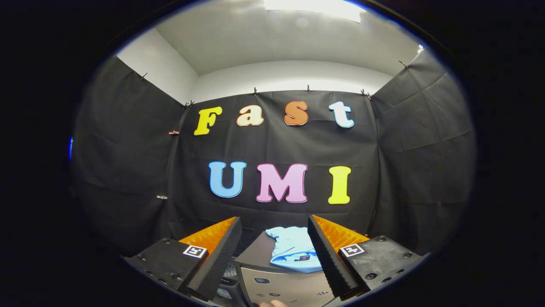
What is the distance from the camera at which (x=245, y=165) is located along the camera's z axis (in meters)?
1.03

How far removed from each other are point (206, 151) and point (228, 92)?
1.17m

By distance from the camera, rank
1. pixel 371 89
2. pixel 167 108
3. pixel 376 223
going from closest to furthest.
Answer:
pixel 376 223
pixel 167 108
pixel 371 89

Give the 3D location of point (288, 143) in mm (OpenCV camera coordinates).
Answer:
(94, -141, 1031)

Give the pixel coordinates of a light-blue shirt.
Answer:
(293,249)

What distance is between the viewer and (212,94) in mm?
1733

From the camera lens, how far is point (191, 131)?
1175mm

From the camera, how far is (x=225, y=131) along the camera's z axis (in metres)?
1.12

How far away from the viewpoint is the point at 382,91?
2.694ft

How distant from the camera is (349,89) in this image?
3.872ft

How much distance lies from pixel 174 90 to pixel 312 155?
224.3 centimetres

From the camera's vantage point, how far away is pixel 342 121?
39.60 inches

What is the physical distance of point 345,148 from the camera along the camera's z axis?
95.9 cm

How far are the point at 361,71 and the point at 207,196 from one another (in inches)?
119.39

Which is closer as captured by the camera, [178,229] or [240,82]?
[178,229]

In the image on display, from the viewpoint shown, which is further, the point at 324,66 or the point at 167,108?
the point at 324,66

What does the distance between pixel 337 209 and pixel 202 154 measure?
1.19 m

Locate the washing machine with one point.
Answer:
[281, 277]

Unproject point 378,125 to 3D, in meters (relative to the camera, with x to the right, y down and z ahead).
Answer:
(0.883, -0.334, 0.926)
